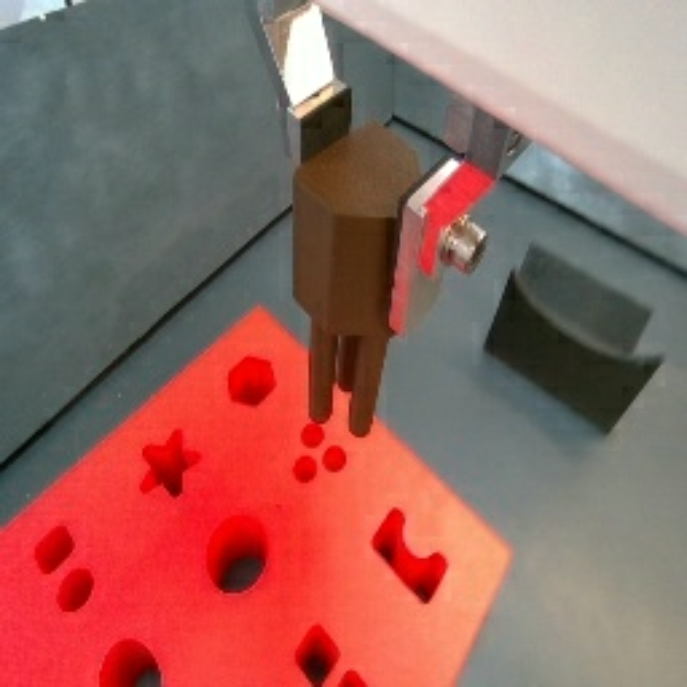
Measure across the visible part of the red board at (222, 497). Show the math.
Real span ≈ 25.8 cm
Endpoints: (41, 497), (457, 497)
Apparent span = 457 - 41 = 416 px
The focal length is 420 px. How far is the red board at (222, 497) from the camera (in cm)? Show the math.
Distance from the camera = focal length * real span / apparent span = 420 * 25.8 / 416 = 26.0 cm
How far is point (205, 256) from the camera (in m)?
0.419
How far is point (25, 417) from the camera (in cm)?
31.9
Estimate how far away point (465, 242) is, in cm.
10.6
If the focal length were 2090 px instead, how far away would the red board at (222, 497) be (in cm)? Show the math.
Distance from the camera = focal length * real span / apparent span = 2090 * 25.8 / 416 = 129.6 cm
